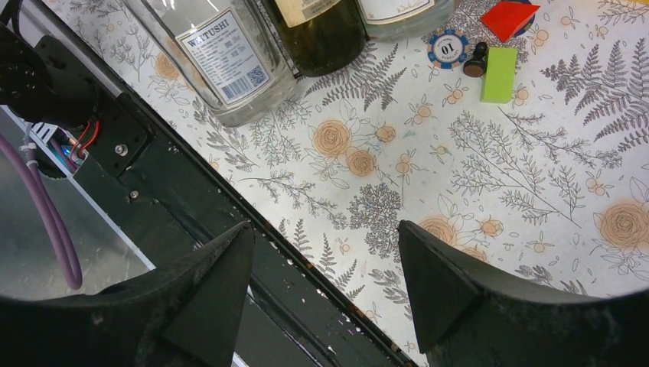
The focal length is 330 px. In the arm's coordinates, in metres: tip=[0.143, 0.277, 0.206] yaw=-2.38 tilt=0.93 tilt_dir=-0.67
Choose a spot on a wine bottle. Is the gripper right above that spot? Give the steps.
Wine bottle: at (318, 24)
Going straight down, the gripper lands at: (363, 211)
Error right in the picture ≈ -0.029 m
Error up in the picture ≈ 0.161 m
Picture right, in the arm's axes = (cos(yaw), sin(yaw)) = (cos(-2.38), sin(-2.38)) = (-0.724, -0.690)
Picture up, in the arm's axes = (-sin(yaw), cos(yaw)) = (0.690, -0.724)
Move = error right · picture right + error up · picture up = -0.029 · (-0.724, -0.690) + 0.161 · (0.690, -0.724) = (0.132, -0.097) m
Target = tip + move = (0.143, 0.277) + (0.132, -0.097) = (0.275, 0.180) m
Distance to move = √(0.132² + (-0.097)²) = 0.164 m
Lined up (within 0.02 m)? 0.164 ≥ 0.02, so no
